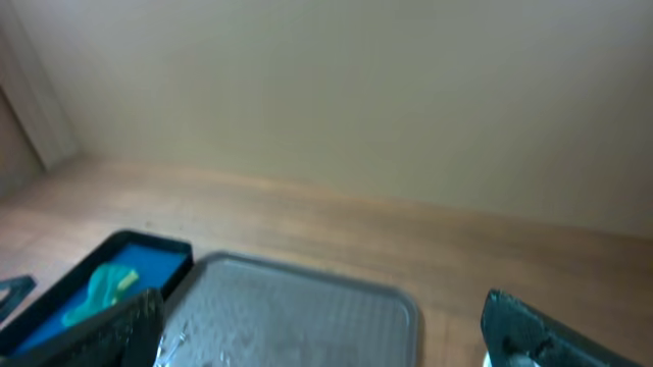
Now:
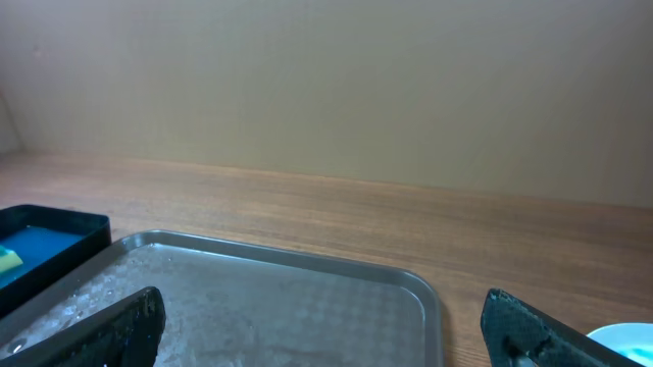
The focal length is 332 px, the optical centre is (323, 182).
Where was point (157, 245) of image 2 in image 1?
[225, 262]
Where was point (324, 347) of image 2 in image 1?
[347, 342]
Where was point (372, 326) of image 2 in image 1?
[375, 328]
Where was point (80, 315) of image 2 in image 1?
[191, 319]
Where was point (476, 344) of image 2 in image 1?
[438, 341]
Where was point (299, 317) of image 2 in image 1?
[330, 321]
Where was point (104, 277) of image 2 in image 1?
[195, 289]
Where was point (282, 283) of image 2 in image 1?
[316, 296]
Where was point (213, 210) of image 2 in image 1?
[257, 227]
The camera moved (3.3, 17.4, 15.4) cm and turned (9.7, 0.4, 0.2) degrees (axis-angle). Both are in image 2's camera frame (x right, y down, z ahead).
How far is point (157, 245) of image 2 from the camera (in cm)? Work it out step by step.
In image 1: (225, 262)
Lens distortion: small
Corrected for the turn = (225, 262) rotated by (-9.7, -0.4, -0.2) degrees = (217, 325)
Parallax in y = 325 - 245 = 80 px
Pixels from centre = 325 - 182 = 143 px
Depth = (focal length · move down - pixels from centre · move ahead) / parallax = (332 · 17.4 - 143 · 15.4) / 80 = (5776.8 - 2202.2) / 80 = 3574.6 / 80 = 44.7 cm
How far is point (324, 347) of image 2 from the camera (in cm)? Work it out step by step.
In image 1: (347, 342)
Lens distortion: small
Corrected for the turn = (347, 342) rotated by (-9.7, -0.4, -0.2) degrees = (348, 418)
Parallax in y = 418 - 347 = 71 px
Pixels from centre = 418 - 182 = 236 px
Depth = (focal length · move down - pixels from centre · move ahead) / parallax = (332 · 17.4 - 236 · 15.4) / 71 = (5776.8 - 3634.4) / 71 = 2142.4 / 71 = 30.2 cm
